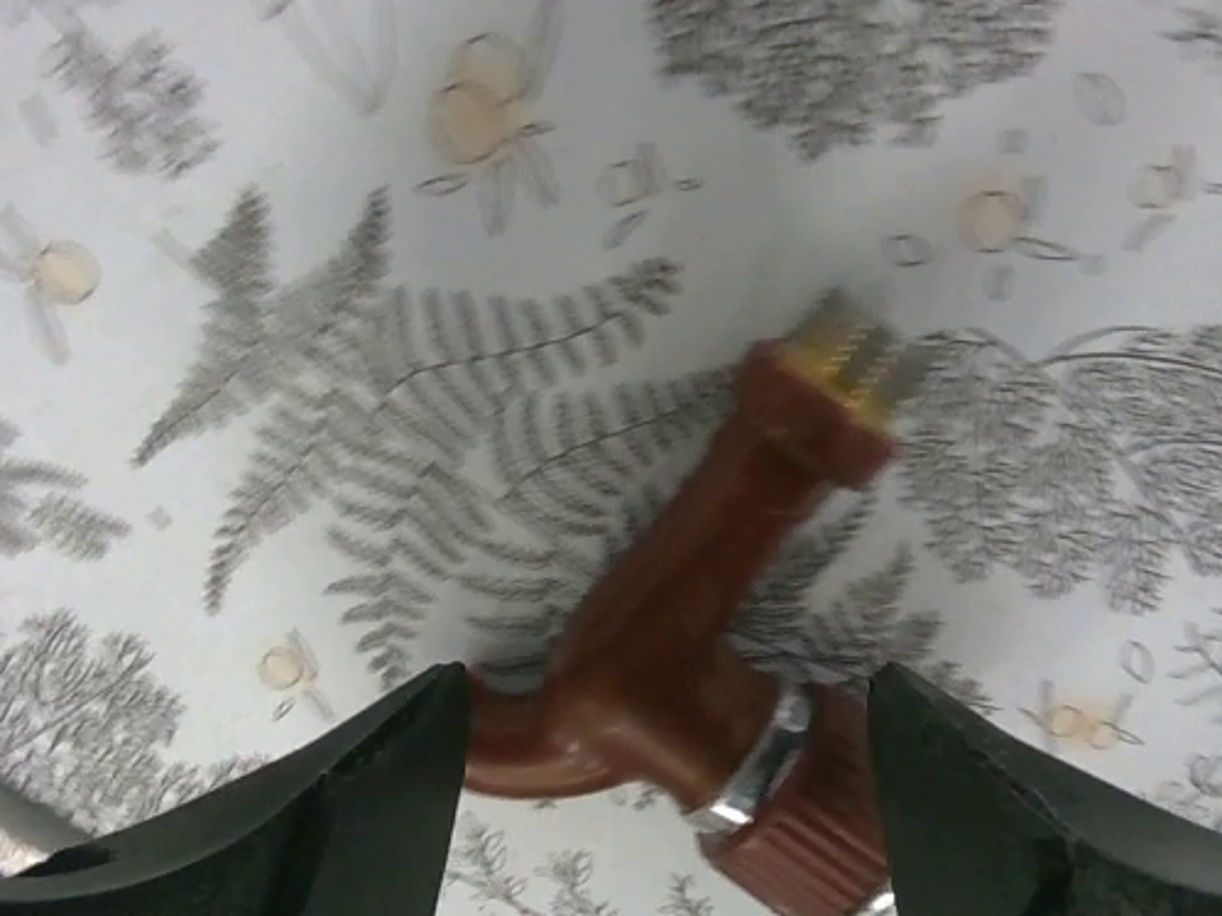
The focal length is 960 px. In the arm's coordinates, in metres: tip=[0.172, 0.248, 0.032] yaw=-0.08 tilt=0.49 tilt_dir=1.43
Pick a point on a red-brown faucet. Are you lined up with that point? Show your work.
Red-brown faucet: at (647, 699)
Spot straight below the gripper: (665, 683)
Gap right in the picture: about -0.003 m
Gap up in the picture: about -0.003 m
Picture right, in the arm's axes = (cos(yaw), sin(yaw)) = (cos(-0.08), sin(-0.08)) = (0.997, -0.080)
Picture up, in the arm's axes = (-sin(yaw), cos(yaw)) = (0.080, 0.997)
Move = gap right * picture right + gap up * picture up = -0.003 * (0.997, -0.080) + (-0.003) * (0.080, 0.997) = (-0.003, -0.003) m
Goal = tip + move = (0.172, 0.248) + (-0.003, -0.003) = (0.169, 0.245) m
Distance to move = sqrt((-0.003)^2 + (-0.003)^2) = 0.004 m
Lined up (within 0.02 m)? 0.004 < 0.02, so yes
